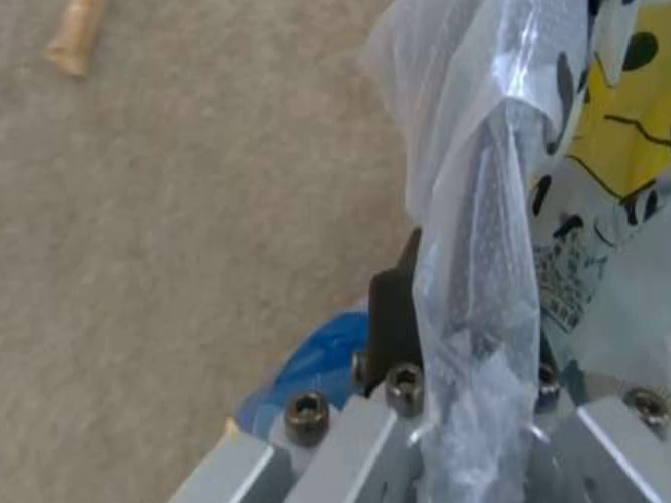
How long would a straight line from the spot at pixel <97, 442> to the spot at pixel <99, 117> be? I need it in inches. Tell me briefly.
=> 6.6 in
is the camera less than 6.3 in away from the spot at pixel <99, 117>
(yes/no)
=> No.
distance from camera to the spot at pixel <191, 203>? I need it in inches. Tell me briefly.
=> 14.9 in.
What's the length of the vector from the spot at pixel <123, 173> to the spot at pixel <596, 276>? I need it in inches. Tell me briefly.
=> 12.4 in
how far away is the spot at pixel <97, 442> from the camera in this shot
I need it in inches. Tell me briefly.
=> 13.3 in.
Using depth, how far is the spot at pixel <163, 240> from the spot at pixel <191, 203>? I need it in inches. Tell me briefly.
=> Around 1.1 in, point to point.
